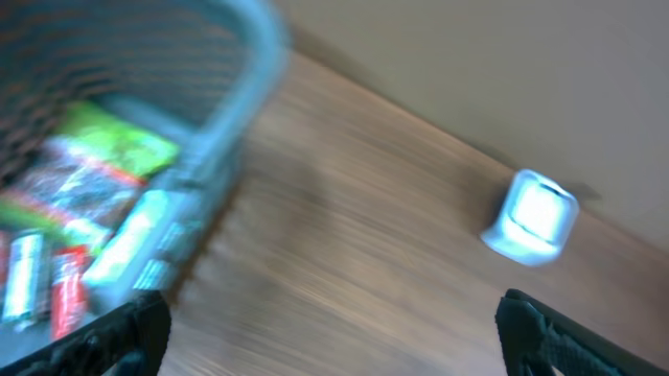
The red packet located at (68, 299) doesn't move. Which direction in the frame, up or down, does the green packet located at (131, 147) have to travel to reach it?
down
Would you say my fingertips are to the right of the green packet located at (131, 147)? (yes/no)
yes
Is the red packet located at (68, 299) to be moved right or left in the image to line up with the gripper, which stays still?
right
